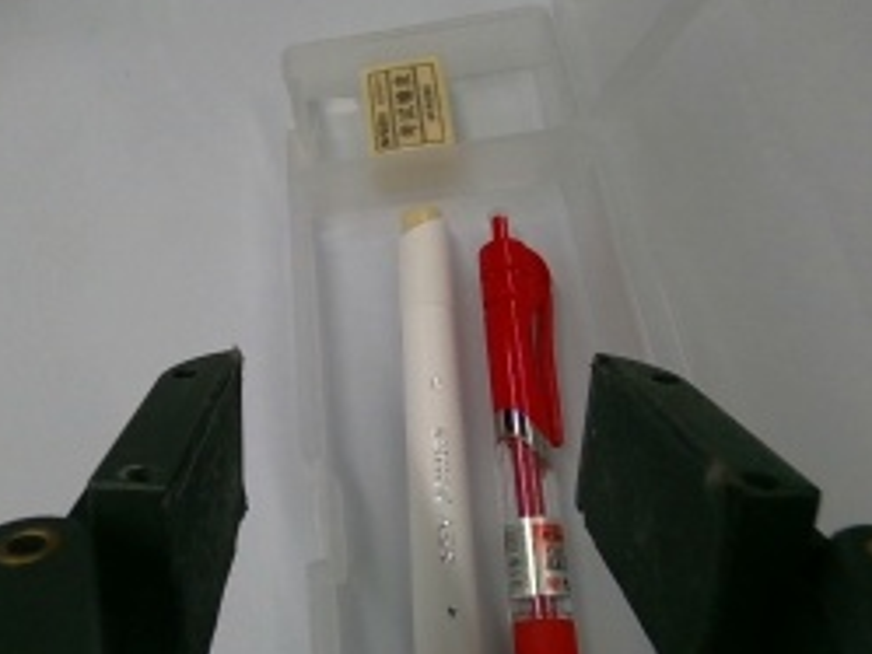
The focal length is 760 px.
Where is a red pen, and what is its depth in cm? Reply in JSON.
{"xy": [513, 267], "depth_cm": 17.8}
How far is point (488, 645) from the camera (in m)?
0.151
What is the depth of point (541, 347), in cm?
17.0
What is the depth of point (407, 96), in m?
0.201
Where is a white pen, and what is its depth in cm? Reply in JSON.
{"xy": [446, 561], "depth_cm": 15.0}
